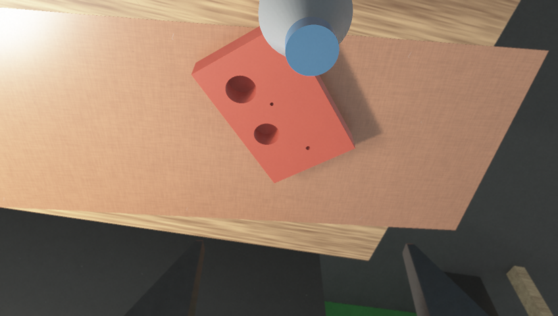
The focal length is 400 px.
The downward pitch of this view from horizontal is 52°.
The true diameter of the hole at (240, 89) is 33 mm.
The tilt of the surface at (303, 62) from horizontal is 0°.
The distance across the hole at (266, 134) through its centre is 30 mm.
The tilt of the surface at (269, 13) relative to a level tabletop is 64°.
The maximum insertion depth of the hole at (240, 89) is 26 mm.
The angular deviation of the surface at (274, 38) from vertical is 25°.
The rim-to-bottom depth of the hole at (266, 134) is 22 mm.
